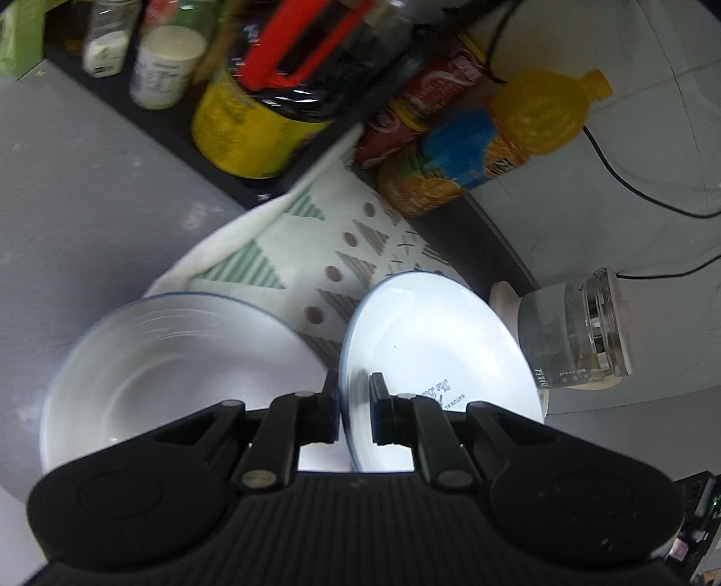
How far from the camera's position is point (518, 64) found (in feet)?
0.824

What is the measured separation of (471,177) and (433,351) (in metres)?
0.196

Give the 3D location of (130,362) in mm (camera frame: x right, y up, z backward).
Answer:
(-139, -37, -169)

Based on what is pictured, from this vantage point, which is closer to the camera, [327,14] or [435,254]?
[327,14]

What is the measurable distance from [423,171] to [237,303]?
0.756 ft

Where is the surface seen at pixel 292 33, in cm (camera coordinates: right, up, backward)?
(-3.5, 14.5, -13.6)

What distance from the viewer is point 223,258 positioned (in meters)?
0.222

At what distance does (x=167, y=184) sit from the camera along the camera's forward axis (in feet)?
0.739

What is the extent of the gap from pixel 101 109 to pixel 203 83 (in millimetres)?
98

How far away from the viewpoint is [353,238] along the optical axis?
0.332 meters

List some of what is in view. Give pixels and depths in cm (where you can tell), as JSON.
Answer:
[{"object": "small white plate", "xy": [433, 343], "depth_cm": 20.9}, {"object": "patterned mat", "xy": [307, 253], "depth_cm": 29.1}, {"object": "orange juice bottle", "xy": [496, 140], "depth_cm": 26.2}, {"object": "glass kettle", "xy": [572, 334]}, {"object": "larger white bowl-like plate", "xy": [171, 370], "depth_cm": 18.8}]

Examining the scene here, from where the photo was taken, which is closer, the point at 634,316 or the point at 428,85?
the point at 428,85

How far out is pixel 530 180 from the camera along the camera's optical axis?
376 mm

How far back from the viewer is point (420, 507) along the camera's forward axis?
0.052 m

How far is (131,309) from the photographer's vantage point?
16.4 cm

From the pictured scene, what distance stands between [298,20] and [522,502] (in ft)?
0.692

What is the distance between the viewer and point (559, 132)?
23.6 centimetres

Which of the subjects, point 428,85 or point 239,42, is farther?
point 428,85
